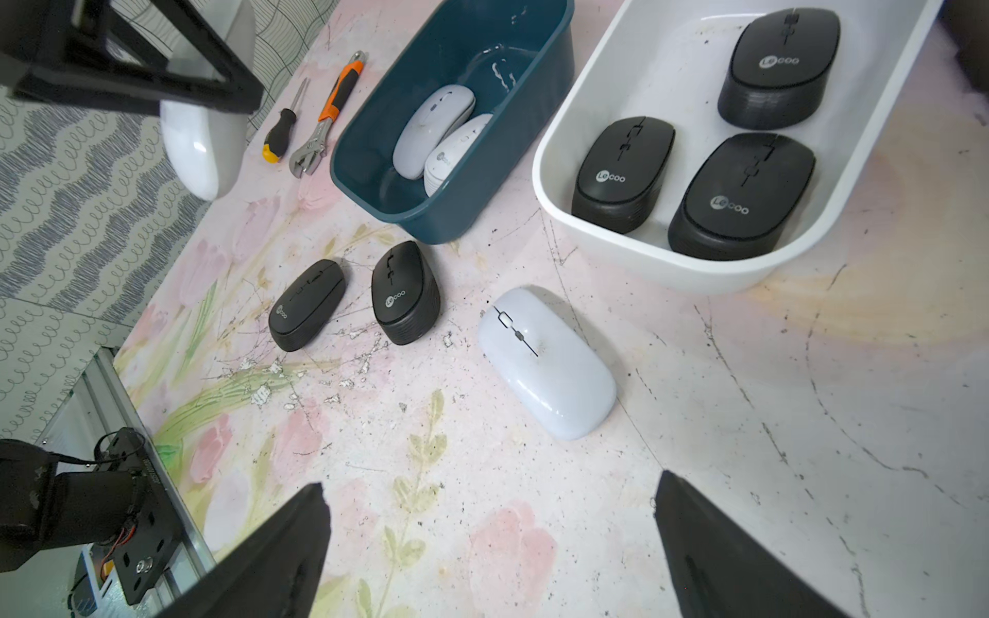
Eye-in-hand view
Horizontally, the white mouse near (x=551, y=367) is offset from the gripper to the right.
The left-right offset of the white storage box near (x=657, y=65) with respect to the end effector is 142mm right.
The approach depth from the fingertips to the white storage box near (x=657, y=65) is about 289mm.
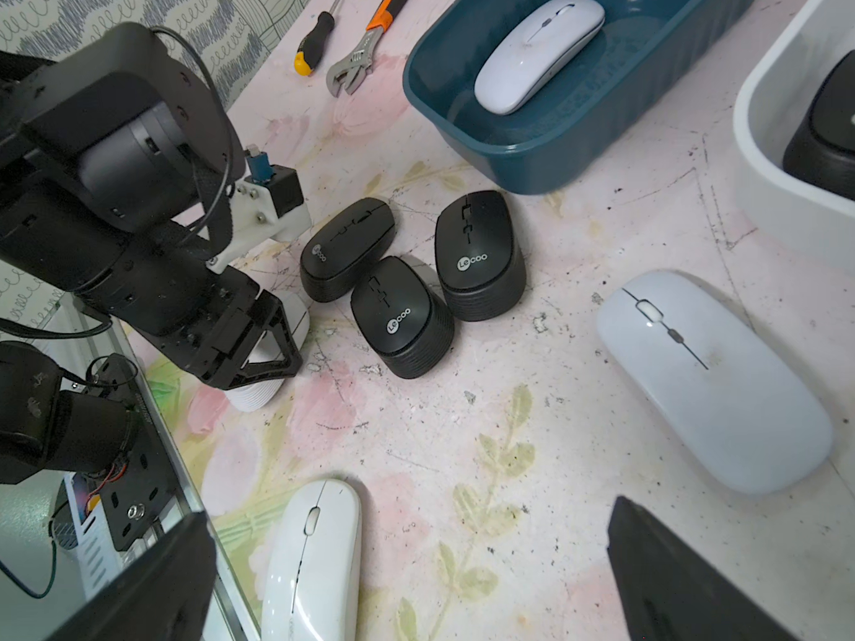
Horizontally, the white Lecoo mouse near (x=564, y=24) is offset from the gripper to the right.
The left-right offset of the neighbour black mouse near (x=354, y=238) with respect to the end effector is 47mm left.
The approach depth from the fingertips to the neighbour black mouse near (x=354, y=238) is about 262mm.
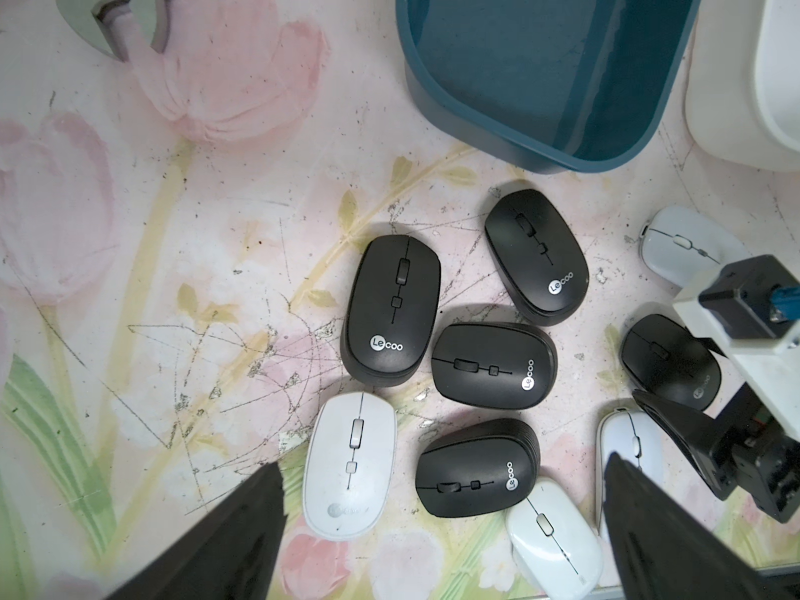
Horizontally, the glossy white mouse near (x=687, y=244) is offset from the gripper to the right.
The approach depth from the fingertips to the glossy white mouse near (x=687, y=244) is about 191mm.
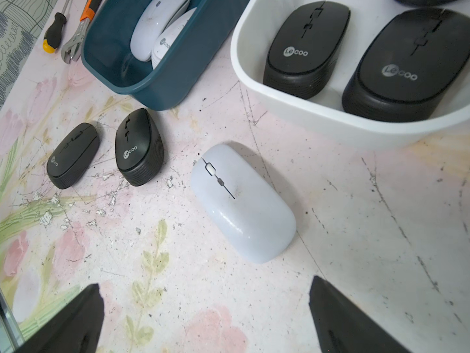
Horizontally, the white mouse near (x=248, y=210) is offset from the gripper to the right.
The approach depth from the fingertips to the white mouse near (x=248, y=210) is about 86mm.
